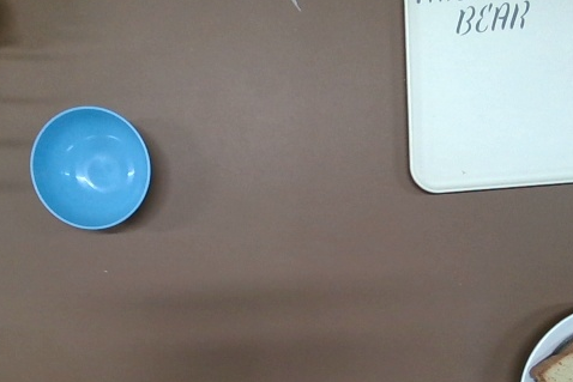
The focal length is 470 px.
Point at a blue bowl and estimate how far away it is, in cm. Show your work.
Position in the image: (90, 161)
Edges: (90, 107), (90, 229)
Span in pixels = 229 − 107 = 122 px
True span ≈ 13.7 cm
Depth = focal length × true span / span in pixels = 470 × 13.7 / 122 = 52.8 cm
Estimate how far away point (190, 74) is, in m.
0.545
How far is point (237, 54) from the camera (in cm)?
54.1
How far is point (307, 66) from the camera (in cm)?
54.1
